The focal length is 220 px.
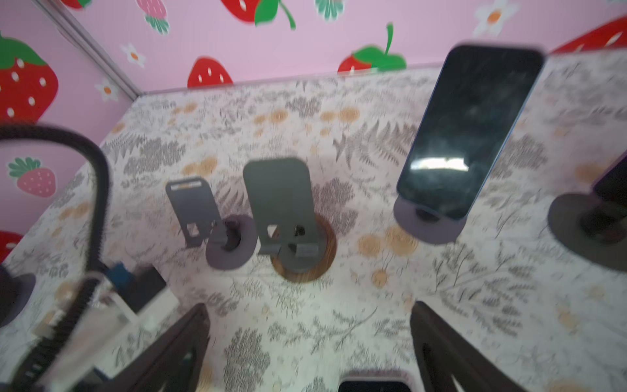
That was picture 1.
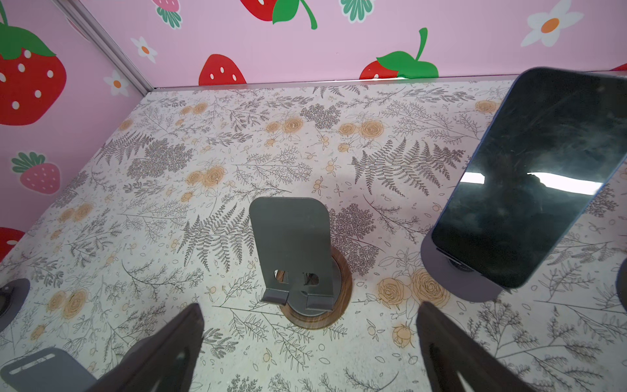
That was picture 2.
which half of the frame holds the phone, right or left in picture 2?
right
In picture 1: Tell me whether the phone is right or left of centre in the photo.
right
